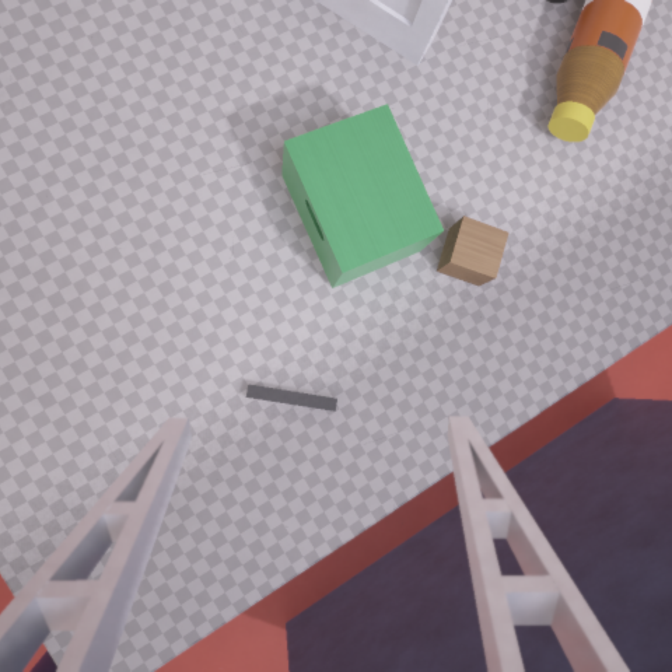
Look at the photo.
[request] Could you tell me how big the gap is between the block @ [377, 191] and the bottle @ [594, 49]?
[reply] 12 cm
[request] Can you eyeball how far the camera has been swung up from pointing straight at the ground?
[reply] 8 degrees
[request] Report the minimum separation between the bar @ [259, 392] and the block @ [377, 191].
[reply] 8 cm
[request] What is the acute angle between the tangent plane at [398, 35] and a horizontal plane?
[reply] 90 degrees
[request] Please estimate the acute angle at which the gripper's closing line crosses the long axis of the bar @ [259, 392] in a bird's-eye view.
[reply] 9 degrees
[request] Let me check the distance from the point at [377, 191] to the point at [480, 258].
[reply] 9 cm
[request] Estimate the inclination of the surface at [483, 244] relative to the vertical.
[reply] 90 degrees
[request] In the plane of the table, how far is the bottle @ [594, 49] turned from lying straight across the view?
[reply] 67 degrees
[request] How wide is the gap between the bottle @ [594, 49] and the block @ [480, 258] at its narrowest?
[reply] 9 cm
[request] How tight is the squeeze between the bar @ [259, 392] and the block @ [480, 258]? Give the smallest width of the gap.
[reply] 12 cm
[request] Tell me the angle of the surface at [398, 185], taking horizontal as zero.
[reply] 0 degrees
